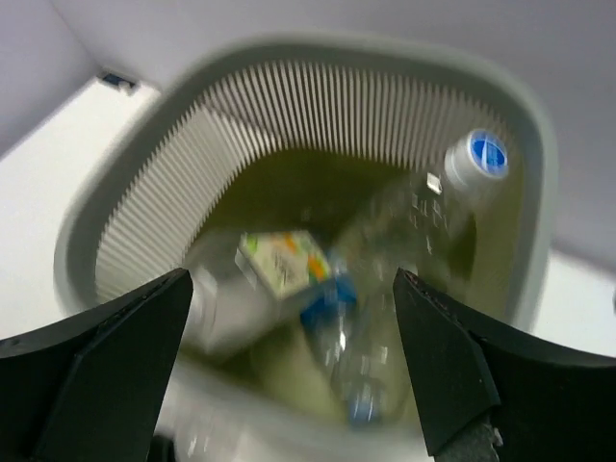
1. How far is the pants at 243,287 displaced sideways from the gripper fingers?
I can't find the pants in this picture.
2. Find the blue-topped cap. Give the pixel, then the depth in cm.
478,154, 22.1 cm
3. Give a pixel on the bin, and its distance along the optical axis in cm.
318,91, 29.7 cm
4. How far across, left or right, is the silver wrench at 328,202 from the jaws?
I can't spot any silver wrench.
